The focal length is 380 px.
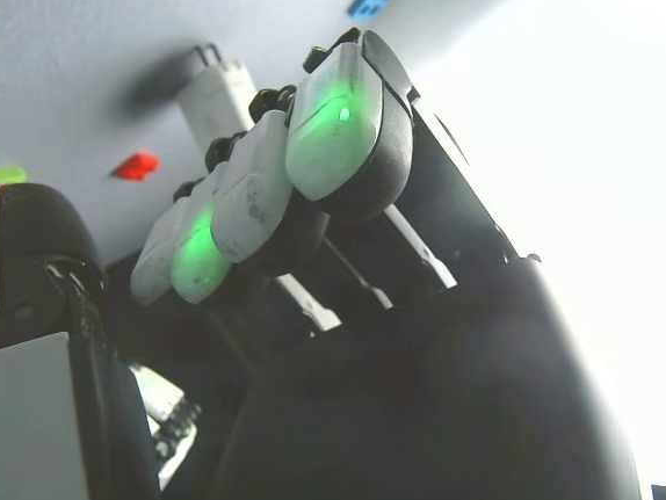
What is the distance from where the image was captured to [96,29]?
0.251 m

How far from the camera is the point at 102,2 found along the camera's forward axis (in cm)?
23.2

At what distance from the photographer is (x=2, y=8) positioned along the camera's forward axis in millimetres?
196

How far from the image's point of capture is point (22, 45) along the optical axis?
0.746ft

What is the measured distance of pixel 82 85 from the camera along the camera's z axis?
0.300 m

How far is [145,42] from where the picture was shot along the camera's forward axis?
0.965 feet
